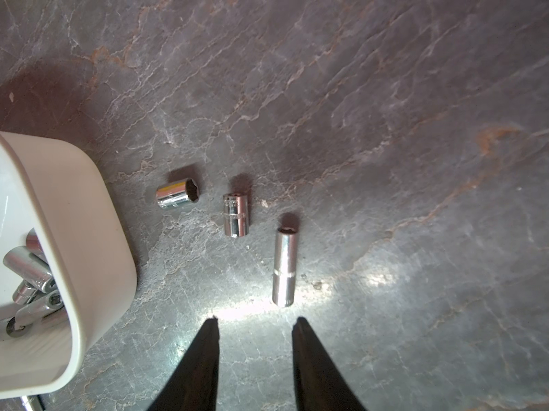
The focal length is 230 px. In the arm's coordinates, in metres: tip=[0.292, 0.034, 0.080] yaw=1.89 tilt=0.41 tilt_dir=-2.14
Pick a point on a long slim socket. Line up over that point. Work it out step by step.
Long slim socket: at (287, 234)
Going straight down, the gripper lands at: (277, 270)
Offset right in the picture: about 0.006 m
Offset up in the picture: about 0.023 m
Picture right, in the arm's axes = (cos(yaw), sin(yaw)) = (cos(1.89), sin(1.89)) = (-0.314, 0.949)
Picture up, in the arm's axes = (-sin(yaw), cos(yaw)) = (-0.949, -0.314)
Move = offset right * picture right + offset up * picture up = 0.006 * (-0.314, 0.949) + 0.023 * (-0.949, -0.314) = (-0.024, -0.002) m
Target = tip + move = (0.292, 0.034) + (-0.024, -0.002) = (0.268, 0.032) m
Distance to move = sqrt((-0.024)^2 + (-0.002)^2) = 0.024 m
Lined up before the move (within 0.02 m)? 0.024 >= 0.02, so no
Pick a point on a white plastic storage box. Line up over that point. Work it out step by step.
White plastic storage box: at (37, 164)
Going straight down, the gripper lands at: (277, 270)
Offset right in the picture: about -0.136 m
Offset up in the picture: about 0.063 m
Picture right, in the arm's axes = (cos(yaw), sin(yaw)) = (cos(1.89), sin(1.89)) = (-0.314, 0.949)
Picture up, in the arm's axes = (-sin(yaw), cos(yaw)) = (-0.949, -0.314)
Move = offset right * picture right + offset up * picture up = -0.136 * (-0.314, 0.949) + 0.063 * (-0.949, -0.314) = (-0.017, -0.149) m
Target = tip + move = (0.292, 0.034) + (-0.017, -0.149) = (0.275, -0.115) m
Distance to move = sqrt((-0.017)^2 + (-0.149)^2) = 0.150 m
Lined up before the move (within 0.02 m)? 0.150 >= 0.02, so no
